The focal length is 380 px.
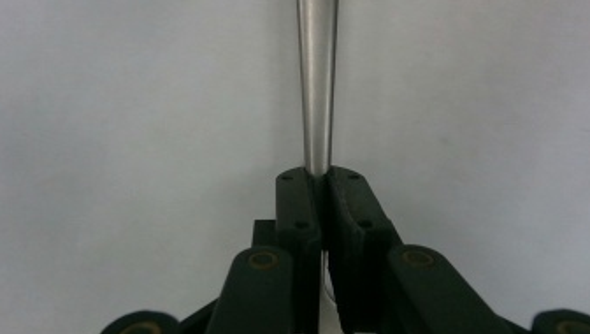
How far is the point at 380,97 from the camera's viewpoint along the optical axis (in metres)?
0.11

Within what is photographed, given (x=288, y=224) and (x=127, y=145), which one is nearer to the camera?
(x=288, y=224)

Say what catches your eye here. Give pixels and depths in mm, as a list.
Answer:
- shiny metal fork handle [316,67]: 93 mm

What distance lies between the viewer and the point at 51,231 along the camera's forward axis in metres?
0.11

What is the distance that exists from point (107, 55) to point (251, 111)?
0.04m

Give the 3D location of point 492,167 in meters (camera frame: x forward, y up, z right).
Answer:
(0.117, 0.000, 0.060)

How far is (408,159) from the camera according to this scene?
0.12m

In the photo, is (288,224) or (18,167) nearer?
(288,224)

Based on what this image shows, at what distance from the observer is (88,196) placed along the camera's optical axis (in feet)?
0.36

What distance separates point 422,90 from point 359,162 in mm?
28

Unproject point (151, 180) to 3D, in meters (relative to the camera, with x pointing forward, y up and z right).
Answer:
(0.110, -0.004, -0.042)

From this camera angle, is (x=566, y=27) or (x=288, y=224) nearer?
(x=288, y=224)

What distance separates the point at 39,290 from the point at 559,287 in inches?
6.31

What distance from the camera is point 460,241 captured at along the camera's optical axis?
0.12 m

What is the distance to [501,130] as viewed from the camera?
0.12m

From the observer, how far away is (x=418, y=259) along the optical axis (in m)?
0.07

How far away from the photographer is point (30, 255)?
0.11 meters

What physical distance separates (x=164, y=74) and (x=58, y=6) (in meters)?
0.03
